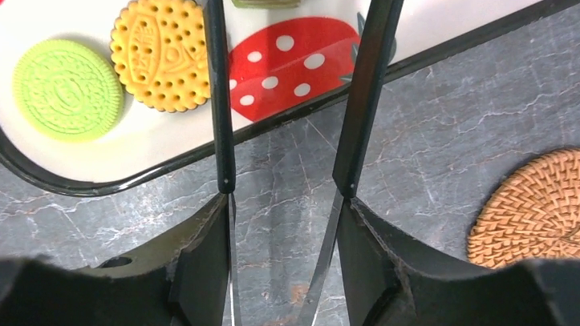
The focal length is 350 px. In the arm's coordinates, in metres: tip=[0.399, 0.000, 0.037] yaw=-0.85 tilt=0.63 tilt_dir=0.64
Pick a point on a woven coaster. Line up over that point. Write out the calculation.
Woven coaster: pixel (557, 211)
Where the gripper would land: (282, 177)
Offset right in the picture ≈ 0.145 m
Offset up in the picture ≈ -0.020 m
Picture right, in the arm's axes = (cos(yaw), sin(yaw)) = (cos(-0.85), sin(-0.85)) = (0.660, -0.751)
Picture up, in the arm's axes = (-sin(yaw), cos(yaw)) = (0.751, 0.660)
Move = offset right × picture right + offset up × picture up = 0.145 × (0.660, -0.751) + (-0.020) × (0.751, 0.660) = (0.081, -0.122) m
New position = tip + move = (0.399, 0.000) + (0.081, -0.122) = (0.480, -0.122) m
Distance to move = √(0.081² + (-0.122)²) = 0.146 m
Lined up before the move (within 0.02 m)? 0.146 ≥ 0.02, so no
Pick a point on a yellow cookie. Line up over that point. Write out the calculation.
Yellow cookie: pixel (157, 46)
Where the gripper would land: (282, 177)
Offset right in the picture ≈ -0.053 m
Offset up in the picture ≈ 0.062 m
Picture right, in the arm's axes = (cos(yaw), sin(yaw)) = (cos(-0.85), sin(-0.85)) = (0.660, -0.751)
Picture up, in the arm's axes = (-sin(yaw), cos(yaw)) = (0.751, 0.660)
Move = offset right × picture right + offset up × picture up = -0.053 × (0.660, -0.751) + 0.062 × (0.751, 0.660) = (0.012, 0.081) m
New position = tip + move = (0.399, 0.000) + (0.012, 0.081) = (0.411, 0.081) m
Distance to move = √(0.012² + 0.081²) = 0.082 m
Lined up before the move (within 0.02 m)? 0.082 ≥ 0.02, so no
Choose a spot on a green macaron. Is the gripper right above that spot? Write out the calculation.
Green macaron: pixel (67, 92)
Where the gripper would land: (282, 177)
Offset right in the picture ≈ -0.093 m
Offset up in the picture ≈ 0.044 m
Picture right, in the arm's axes = (cos(yaw), sin(yaw)) = (cos(-0.85), sin(-0.85)) = (0.660, -0.751)
Picture up, in the arm's axes = (-sin(yaw), cos(yaw)) = (0.751, 0.660)
Move = offset right × picture right + offset up × picture up = -0.093 × (0.660, -0.751) + 0.044 × (0.751, 0.660) = (-0.028, 0.099) m
New position = tip + move = (0.399, 0.000) + (-0.028, 0.099) = (0.371, 0.099) m
Distance to move = √((-0.028)² + 0.099²) = 0.103 m
Lined up (within 0.02 m)? 0.103 ≥ 0.02, so no
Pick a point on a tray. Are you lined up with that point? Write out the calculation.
Tray: pixel (65, 2)
Where the gripper would land: (282, 177)
Offset right in the picture ≈ -0.091 m
Offset up in the picture ≈ 0.081 m
Picture right, in the arm's axes = (cos(yaw), sin(yaw)) = (cos(-0.85), sin(-0.85)) = (0.660, -0.751)
Picture up, in the arm's axes = (-sin(yaw), cos(yaw)) = (0.751, 0.660)
Move = offset right × picture right + offset up × picture up = -0.091 × (0.660, -0.751) + 0.081 × (0.751, 0.660) = (0.001, 0.122) m
New position = tip + move = (0.399, 0.000) + (0.001, 0.122) = (0.400, 0.122) m
Distance to move = √(0.001² + 0.122²) = 0.122 m
Lined up (within 0.02 m)? 0.122 ≥ 0.02, so no
